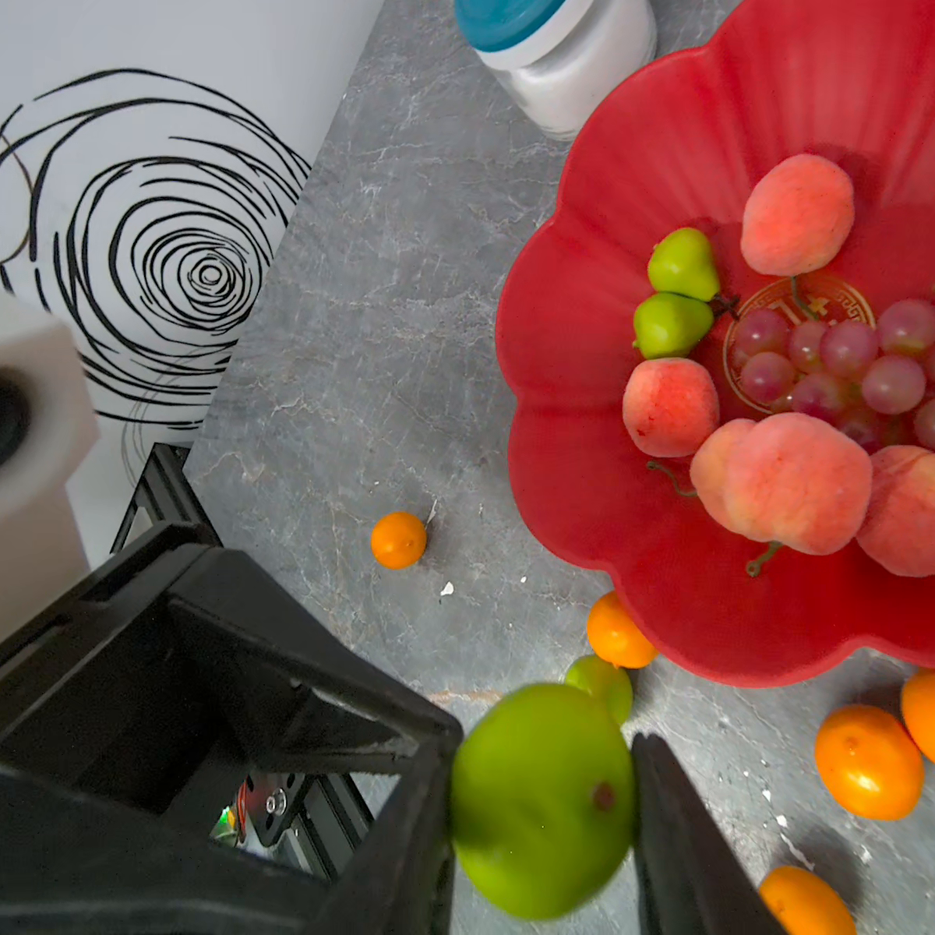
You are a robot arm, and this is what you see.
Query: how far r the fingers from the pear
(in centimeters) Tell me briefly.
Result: It measures 2.1 centimetres.
